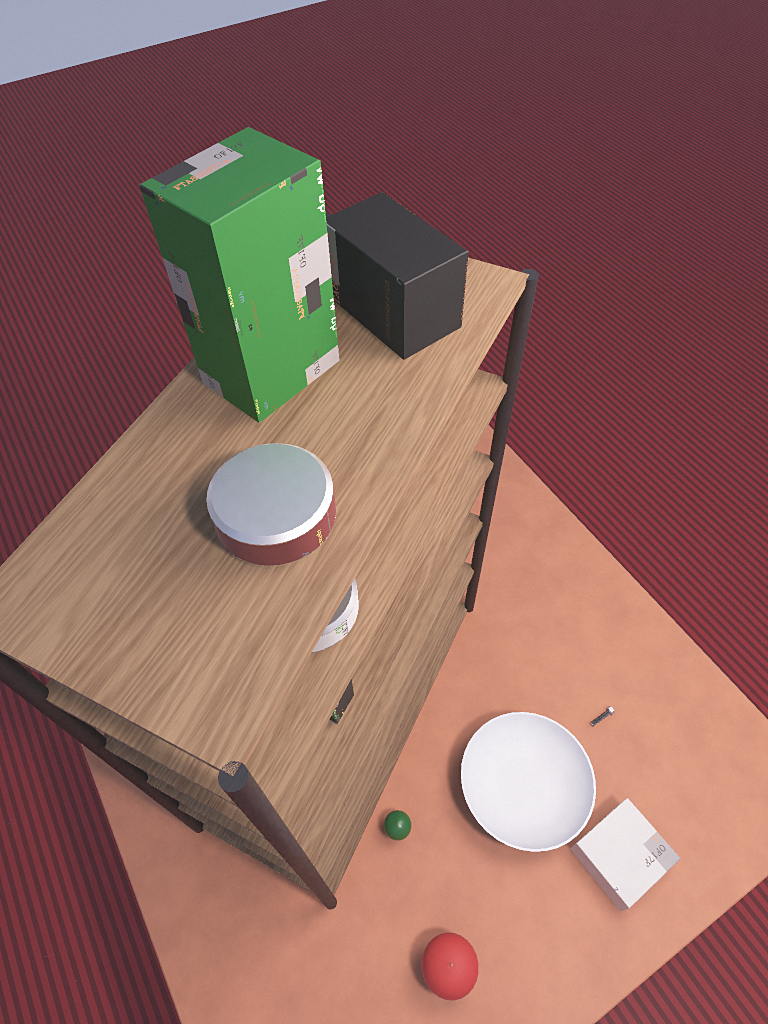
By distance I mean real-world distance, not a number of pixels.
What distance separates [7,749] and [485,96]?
3.642 m

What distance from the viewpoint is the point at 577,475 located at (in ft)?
7.117

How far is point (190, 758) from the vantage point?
527 millimetres

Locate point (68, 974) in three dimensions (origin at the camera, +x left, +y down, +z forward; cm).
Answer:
(66.1, 96.9, 144.5)

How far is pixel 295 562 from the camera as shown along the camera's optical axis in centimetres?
46.9

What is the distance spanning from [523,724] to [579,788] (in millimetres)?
117

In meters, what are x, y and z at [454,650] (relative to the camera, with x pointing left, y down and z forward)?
(-0.118, 0.232, 1.157)

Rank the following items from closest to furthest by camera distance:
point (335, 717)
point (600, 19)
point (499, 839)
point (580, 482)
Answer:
1. point (335, 717)
2. point (499, 839)
3. point (580, 482)
4. point (600, 19)

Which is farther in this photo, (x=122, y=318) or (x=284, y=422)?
(x=122, y=318)

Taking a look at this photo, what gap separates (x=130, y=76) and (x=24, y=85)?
1.868ft

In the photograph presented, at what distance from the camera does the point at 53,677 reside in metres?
0.425

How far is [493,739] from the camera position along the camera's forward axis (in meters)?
1.050

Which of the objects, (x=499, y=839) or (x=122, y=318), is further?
(x=122, y=318)

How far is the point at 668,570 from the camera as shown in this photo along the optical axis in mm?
1969

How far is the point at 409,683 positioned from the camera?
3.204 feet

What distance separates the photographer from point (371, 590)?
1.992 feet

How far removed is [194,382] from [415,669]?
57.2 cm
